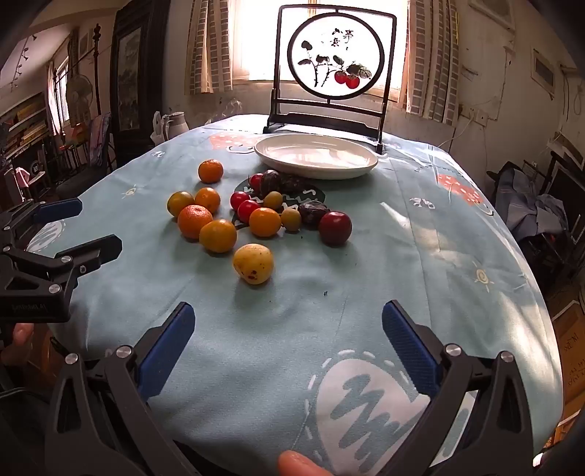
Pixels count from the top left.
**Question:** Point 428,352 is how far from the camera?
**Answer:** About 0.066 m

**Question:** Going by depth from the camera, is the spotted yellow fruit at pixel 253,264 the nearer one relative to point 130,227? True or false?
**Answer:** True

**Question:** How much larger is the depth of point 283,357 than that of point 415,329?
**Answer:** About 0.074 m

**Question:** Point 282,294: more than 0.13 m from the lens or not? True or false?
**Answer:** True

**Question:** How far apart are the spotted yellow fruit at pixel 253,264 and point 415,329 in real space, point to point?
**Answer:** About 0.148 m

